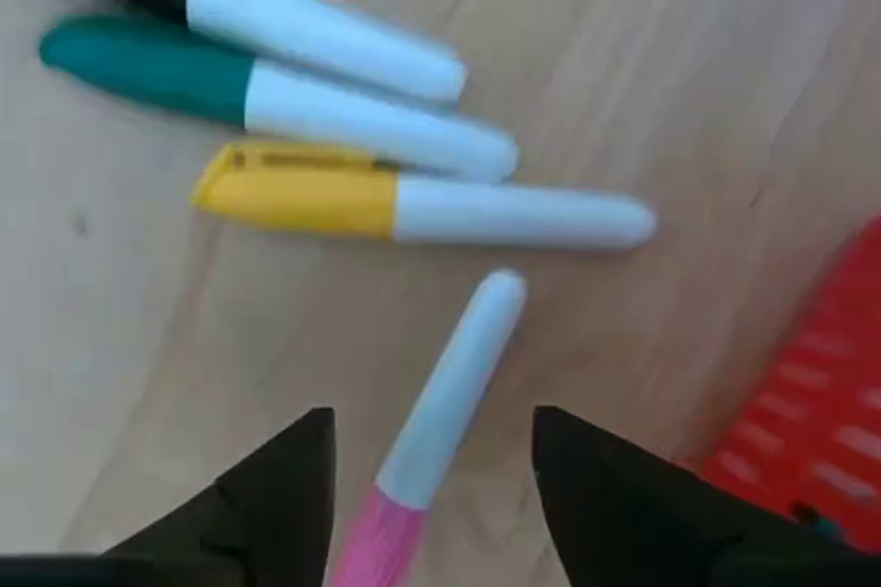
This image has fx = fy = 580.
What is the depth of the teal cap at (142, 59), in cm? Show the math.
Actual size ≈ 4.1 cm
Edge pixels: (50, 31), (247, 92)
Size in the image = √((247 − 50)² + (92 − 31)²) = 206 px
Distance from the camera = focal length × actual size / size in the image = 580 × 4.1 / 206 = 11.5 cm
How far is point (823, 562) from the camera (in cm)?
4.5
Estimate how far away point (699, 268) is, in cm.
12.6
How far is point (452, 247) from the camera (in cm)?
12.5
